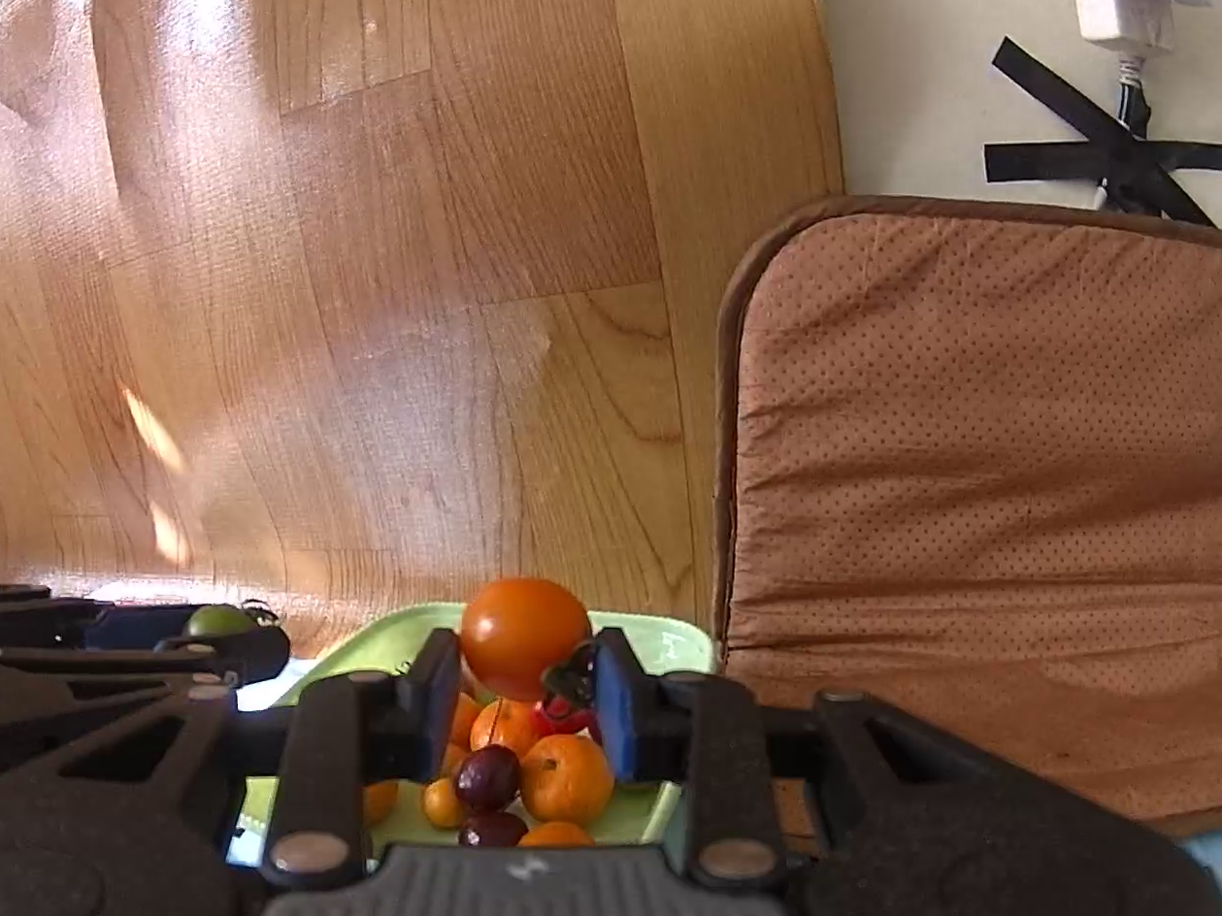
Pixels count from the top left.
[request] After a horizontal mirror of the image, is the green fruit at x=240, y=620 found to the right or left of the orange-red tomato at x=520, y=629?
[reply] right
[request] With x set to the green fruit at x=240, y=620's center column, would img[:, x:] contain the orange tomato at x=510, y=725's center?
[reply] yes
